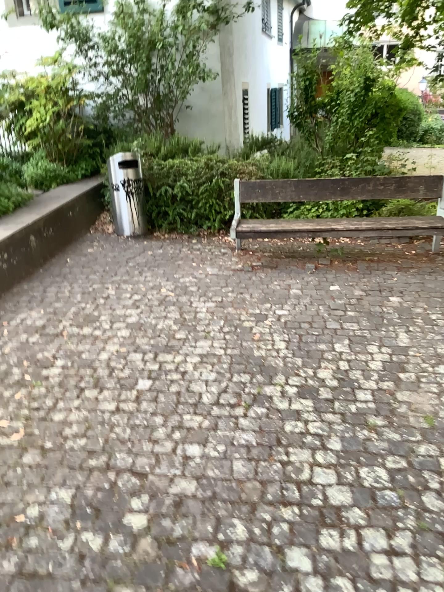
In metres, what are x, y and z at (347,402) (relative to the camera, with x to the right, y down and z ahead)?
(0.63, 0.55, 2.51)

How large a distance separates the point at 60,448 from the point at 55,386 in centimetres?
56

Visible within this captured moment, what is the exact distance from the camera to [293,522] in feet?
5.89

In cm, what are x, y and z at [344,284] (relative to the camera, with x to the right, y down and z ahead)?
(101, -8, 408)

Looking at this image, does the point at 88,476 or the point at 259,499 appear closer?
the point at 259,499

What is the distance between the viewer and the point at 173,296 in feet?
12.8

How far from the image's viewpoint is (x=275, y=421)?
2.38 meters

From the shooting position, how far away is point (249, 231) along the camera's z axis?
4.54 meters

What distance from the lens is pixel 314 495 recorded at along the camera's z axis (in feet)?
6.30

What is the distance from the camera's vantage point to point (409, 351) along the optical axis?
2.98 m

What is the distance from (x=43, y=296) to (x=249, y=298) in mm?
1660

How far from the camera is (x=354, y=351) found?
300 cm

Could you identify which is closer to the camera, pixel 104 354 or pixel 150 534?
pixel 150 534

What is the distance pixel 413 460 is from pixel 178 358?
144 cm

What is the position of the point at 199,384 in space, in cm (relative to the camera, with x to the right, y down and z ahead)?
(-13, 49, 271)

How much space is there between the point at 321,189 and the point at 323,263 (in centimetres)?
75

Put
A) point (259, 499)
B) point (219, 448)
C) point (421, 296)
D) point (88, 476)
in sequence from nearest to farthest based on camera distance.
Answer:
point (259, 499)
point (88, 476)
point (219, 448)
point (421, 296)

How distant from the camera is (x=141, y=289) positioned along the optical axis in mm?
4074

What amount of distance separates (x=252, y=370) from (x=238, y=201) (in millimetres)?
2356

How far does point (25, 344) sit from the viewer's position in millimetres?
3189

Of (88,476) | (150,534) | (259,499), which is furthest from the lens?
(88,476)

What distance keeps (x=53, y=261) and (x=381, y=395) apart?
3.43 m
